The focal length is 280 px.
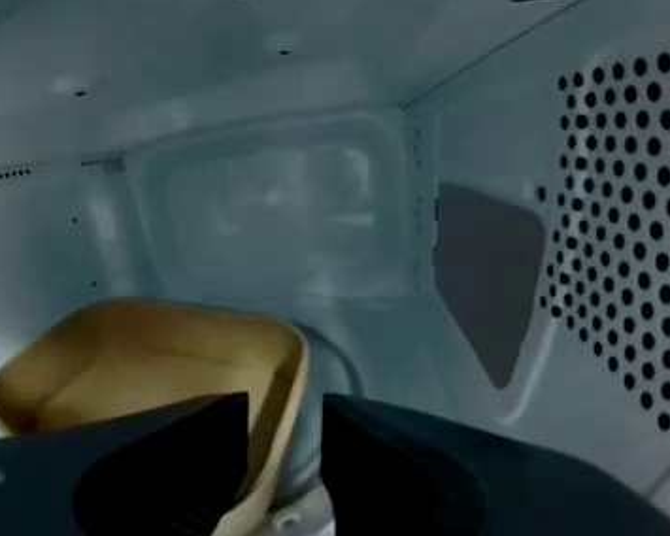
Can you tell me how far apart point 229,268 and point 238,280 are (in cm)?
1.5

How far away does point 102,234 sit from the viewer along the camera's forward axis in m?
0.21

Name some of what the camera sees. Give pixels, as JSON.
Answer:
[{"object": "white microwave", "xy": [255, 29]}]

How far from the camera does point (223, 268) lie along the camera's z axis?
27.6 centimetres

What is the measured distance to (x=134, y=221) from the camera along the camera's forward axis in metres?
0.24

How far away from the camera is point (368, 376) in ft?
0.69

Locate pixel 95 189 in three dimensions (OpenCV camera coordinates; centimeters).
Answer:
(-21.3, -7.1, 19.7)

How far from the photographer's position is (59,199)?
0.17 m

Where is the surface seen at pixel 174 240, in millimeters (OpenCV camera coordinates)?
(-163, -28, 261)

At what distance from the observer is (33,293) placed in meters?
0.15

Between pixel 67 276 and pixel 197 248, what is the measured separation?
0.412ft

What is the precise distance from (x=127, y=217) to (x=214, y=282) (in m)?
0.11

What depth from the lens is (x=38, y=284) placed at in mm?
151

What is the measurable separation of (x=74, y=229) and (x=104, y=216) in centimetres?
3.3

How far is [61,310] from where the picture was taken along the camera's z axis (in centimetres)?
17.2
